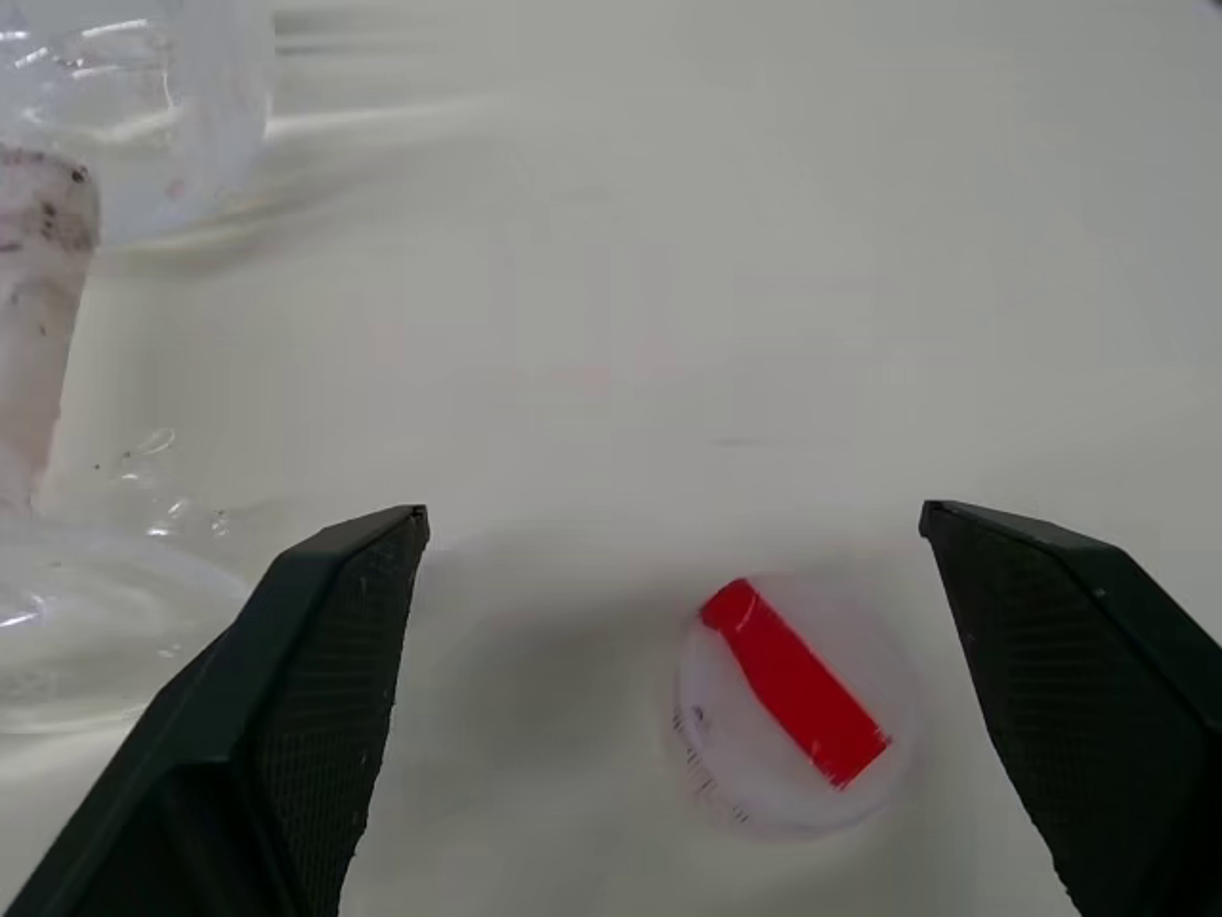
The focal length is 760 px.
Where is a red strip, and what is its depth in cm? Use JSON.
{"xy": [804, 696], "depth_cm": 11.7}
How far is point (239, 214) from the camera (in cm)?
16.7
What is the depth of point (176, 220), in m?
0.162
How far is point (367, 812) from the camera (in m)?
0.076
